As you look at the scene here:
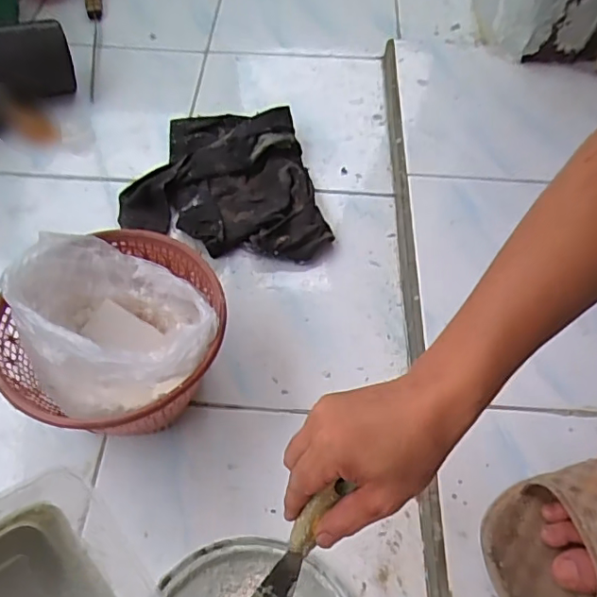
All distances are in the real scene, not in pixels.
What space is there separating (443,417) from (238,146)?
19.09 inches

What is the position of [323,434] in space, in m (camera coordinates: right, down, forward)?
(0.015, 0.080, 0.318)

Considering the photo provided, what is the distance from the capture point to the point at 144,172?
27.43 inches

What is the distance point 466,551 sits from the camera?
1.357 ft

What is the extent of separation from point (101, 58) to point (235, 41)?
0.222m

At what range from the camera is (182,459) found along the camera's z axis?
0.467m

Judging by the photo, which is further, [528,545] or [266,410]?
[266,410]

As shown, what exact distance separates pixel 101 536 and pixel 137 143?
53.6cm

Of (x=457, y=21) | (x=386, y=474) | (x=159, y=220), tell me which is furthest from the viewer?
(x=457, y=21)

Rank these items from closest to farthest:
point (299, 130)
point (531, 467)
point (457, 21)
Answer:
point (531, 467) → point (299, 130) → point (457, 21)

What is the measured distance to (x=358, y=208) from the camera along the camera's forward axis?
675 millimetres

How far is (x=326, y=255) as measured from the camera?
0.622m

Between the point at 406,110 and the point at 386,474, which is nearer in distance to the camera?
the point at 386,474

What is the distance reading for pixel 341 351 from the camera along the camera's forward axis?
0.554 m

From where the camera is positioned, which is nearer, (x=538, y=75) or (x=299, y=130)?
(x=299, y=130)

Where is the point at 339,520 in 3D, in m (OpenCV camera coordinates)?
(0.026, 0.139, 0.332)

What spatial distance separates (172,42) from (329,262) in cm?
57.4

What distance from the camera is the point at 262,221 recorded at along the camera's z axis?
63.3 cm

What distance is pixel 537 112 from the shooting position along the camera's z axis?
77.1 cm

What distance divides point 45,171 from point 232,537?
52.9 centimetres

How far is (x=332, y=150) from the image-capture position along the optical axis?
2.398 feet

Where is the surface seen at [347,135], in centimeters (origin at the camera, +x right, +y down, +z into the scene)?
(6.5, -22.0, 76.0)

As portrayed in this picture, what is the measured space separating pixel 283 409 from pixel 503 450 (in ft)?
0.643
